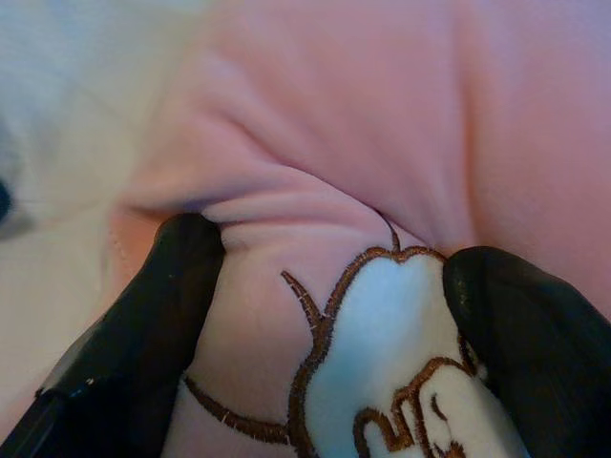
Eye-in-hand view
Looking at this photo, is the point at (243, 389) or the point at (423, 239) farther from where the picture was taken? The point at (423, 239).
What distance is the point at (168, 265) from the camera at? In mm, please. 73mm.
What depth would a depth sensor at the camera report for the point at (249, 365)? In mm, please. 73mm.
